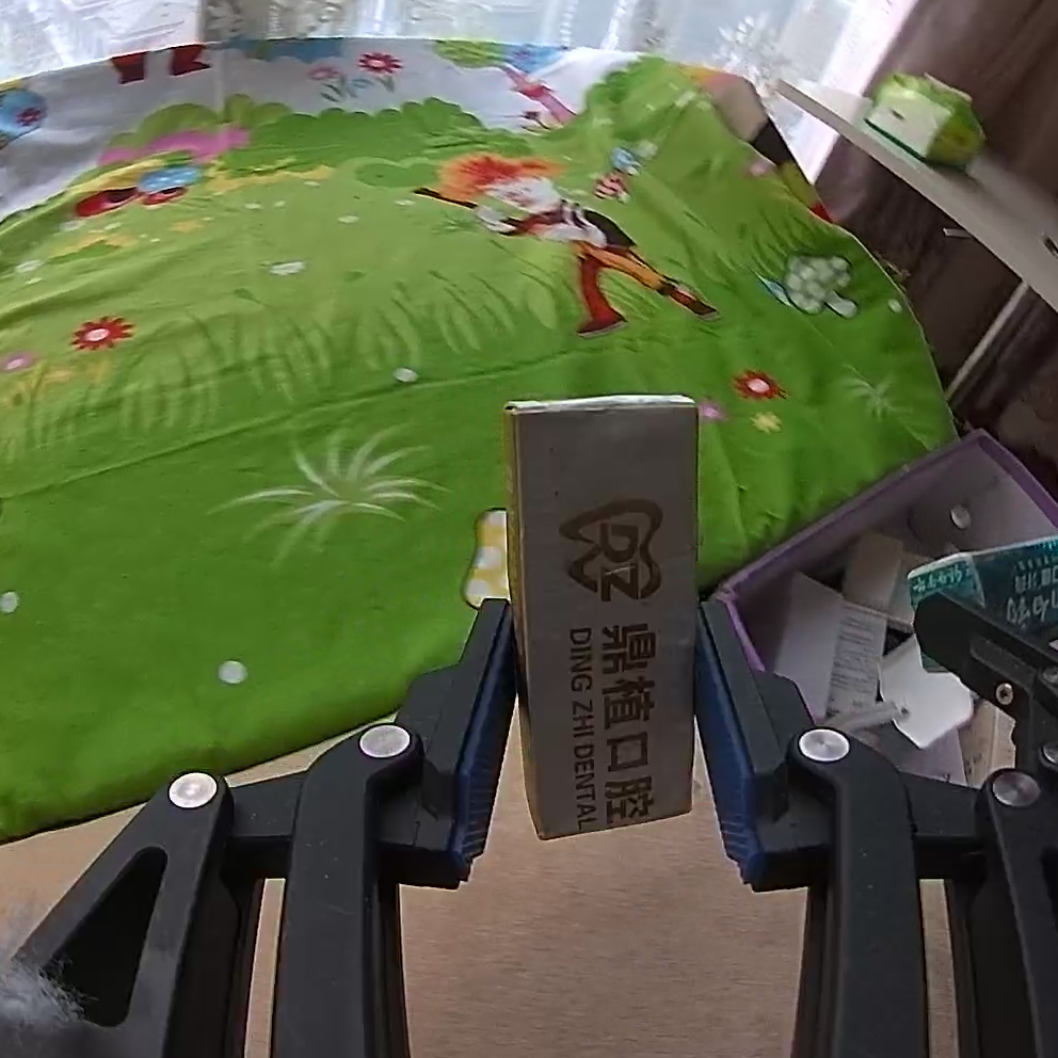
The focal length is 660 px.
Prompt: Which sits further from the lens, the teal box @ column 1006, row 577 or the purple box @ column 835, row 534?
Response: the purple box

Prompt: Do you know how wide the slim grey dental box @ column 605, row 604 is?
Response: 1.2 in

